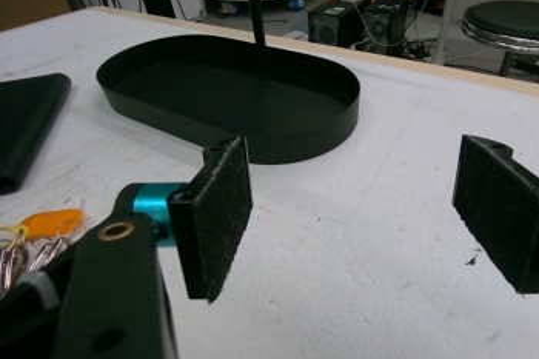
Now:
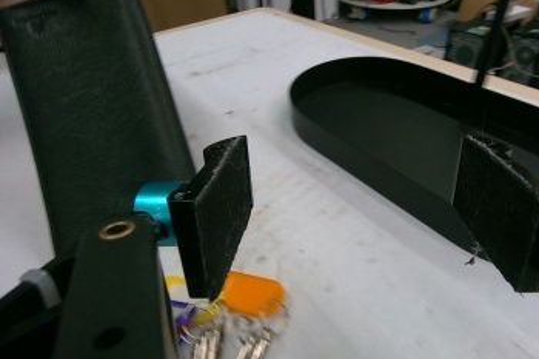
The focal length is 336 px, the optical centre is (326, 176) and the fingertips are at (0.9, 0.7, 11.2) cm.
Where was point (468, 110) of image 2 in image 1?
[262, 66]
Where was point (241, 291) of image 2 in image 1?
[42, 223]
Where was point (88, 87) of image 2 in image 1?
out of view
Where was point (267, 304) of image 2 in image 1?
[62, 223]
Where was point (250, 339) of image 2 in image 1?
[45, 250]
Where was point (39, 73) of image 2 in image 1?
out of view
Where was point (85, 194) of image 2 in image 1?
out of view
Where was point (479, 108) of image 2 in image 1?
[268, 63]
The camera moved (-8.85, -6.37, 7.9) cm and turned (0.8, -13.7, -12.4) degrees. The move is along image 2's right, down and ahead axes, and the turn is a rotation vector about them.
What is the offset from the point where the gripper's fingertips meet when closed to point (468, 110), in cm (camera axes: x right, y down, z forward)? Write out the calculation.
Match in image 1: (262, 66)
Lens distortion: small
Corrected for the turn = (262, 66) rotated by (-0.8, 13.7, 12.4) degrees = (367, 70)
Disparity in x = 367 - 468 = -101 px
Pixels from centre = 367 - 326 = 41 px
Depth = (focal length · move right - pixels from centre · move ahead) / disparity = (336 · (-8.85) - 41 · 7.9) / (-101) = (-2973.6 - 323.9) / (-101) = -3297.5 / (-101) = 32.6 cm
Right of the camera ≈ 13.9 cm
Down from the camera ≈ -6.5 cm
Offset = (right, down, depth) - fingertips = (13.9, -6.5, 32.6) - (0.9, 0.7, 11.2) = (13.0, -7.2, 21.4) cm
Between the fingers? no
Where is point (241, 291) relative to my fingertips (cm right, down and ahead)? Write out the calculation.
Match in image 1: (42, 223)
Lens distortion: small
Corrected for the turn = (42, 223) rotated by (-0.8, 13.7, 12.4) degrees = (155, 175)
Disparity in y = 175 - 291 = -116 px
Pixels from centre = 175 - 176 = -1 px
Depth = (focal length · move down - pixels from centre · move ahead) / disparity = (336 · (-6.37) - (-1) · 7.9) / (-116) = (-2140.32 - (-7.9)) / (-116) = -2132.42 / (-116) = 18.4 cm
Right of the camera = (x - centre x) · depth / focal length = (241 - 326) · 18.4 / 336 = -4.7 cm
Down from the camera = (y - centre y) · depth / focal length = (291 - 176) · 18.4 / 336 = 6.3 cm
Offset = (right, down, depth) - fingertips = (-4.7, 6.3, 18.4) - (0.9, 0.7, 11.2) = (-5.6, 5.6, 7.2) cm
Between the fingers? no
